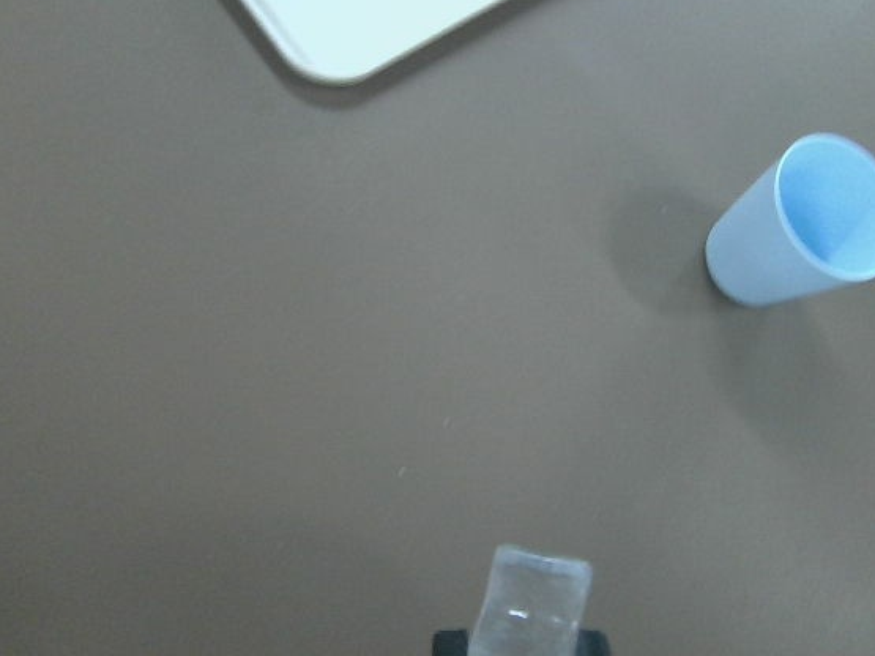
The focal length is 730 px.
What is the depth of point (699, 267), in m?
0.441
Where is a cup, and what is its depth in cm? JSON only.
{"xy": [819, 223], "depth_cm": 42.4}
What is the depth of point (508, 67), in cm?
45.2
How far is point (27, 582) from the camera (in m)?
0.306
